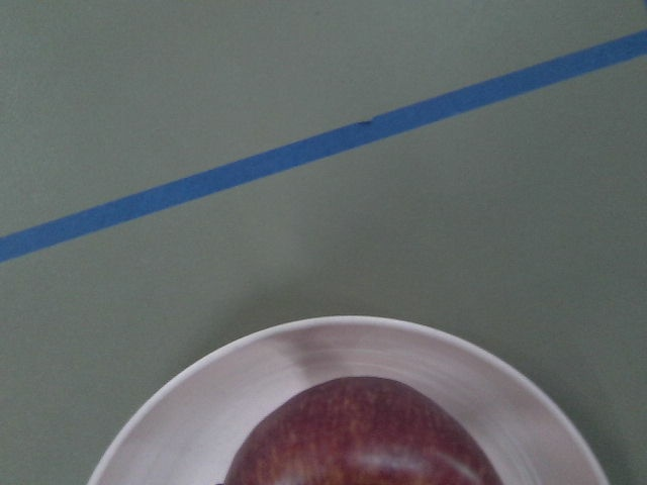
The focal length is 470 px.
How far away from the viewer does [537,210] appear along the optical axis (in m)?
0.210

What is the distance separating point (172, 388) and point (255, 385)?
1.28 inches

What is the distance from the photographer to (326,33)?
0.219 m

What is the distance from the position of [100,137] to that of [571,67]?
219 mm

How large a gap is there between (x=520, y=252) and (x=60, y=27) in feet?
0.777

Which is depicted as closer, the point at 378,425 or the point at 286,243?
the point at 378,425

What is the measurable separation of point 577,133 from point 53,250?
0.242 m

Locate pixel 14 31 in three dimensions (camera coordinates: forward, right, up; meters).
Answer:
(0.219, -0.146, 0.100)

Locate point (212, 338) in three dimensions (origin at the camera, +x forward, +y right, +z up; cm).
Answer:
(20.8, -4.9, -4.2)

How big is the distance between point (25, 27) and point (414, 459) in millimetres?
249

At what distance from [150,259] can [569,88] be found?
205 millimetres

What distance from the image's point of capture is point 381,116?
0.215m

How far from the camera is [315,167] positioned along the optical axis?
0.213 meters

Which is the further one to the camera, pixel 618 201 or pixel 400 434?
pixel 618 201

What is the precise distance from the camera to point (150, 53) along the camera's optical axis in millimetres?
219

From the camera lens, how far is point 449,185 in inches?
8.36

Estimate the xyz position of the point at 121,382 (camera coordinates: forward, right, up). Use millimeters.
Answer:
(206, -89, -61)

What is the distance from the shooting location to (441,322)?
0.208 m

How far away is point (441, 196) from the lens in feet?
0.696

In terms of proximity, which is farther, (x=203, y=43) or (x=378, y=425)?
(x=203, y=43)

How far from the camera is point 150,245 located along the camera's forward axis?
21.1cm
